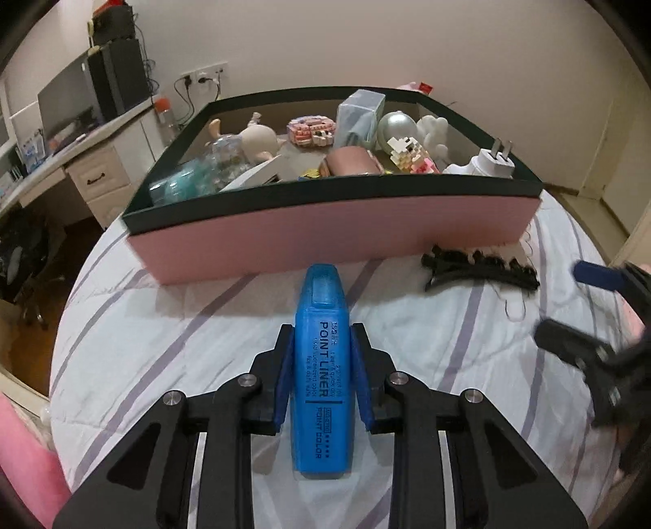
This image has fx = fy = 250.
Range to pixel column 412, row 223? Measure in mm. Answer: 130
Roughly how far is pixel column 396, row 105 from pixel column 412, row 223 in the actual scene? Measure in mm. Answer: 236
how far is it pixel column 251, row 145 to pixel column 407, row 60
Measure in mm. Answer: 1288
distance from camera to pixel column 251, row 145? Measure in mm. Answer: 189
Estimate the distance between the camera and pixel column 407, row 60. Measure in mm. Answer: 893
